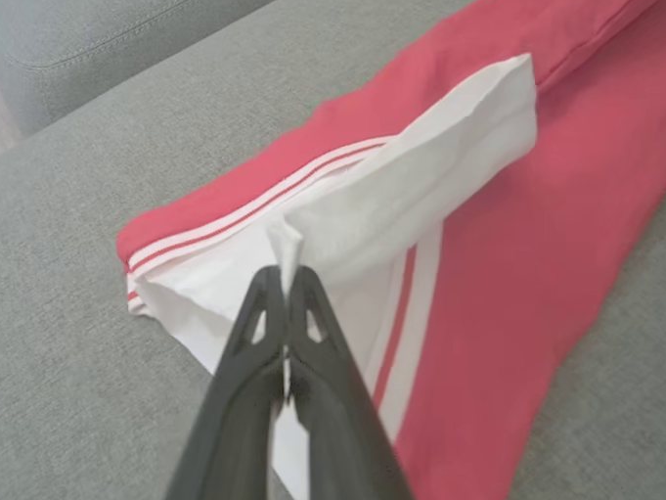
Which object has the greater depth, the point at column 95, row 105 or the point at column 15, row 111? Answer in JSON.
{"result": "point at column 15, row 111"}

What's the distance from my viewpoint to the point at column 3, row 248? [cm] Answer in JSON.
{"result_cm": 25.1}

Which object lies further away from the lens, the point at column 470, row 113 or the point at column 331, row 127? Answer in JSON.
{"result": "point at column 331, row 127"}

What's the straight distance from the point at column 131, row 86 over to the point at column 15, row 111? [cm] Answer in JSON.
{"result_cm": 25.4}

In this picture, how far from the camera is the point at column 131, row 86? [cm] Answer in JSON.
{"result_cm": 34.6}

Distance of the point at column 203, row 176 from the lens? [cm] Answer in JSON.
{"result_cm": 25.3}

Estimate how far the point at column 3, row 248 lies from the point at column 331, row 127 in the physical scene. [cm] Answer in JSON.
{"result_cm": 19.5}

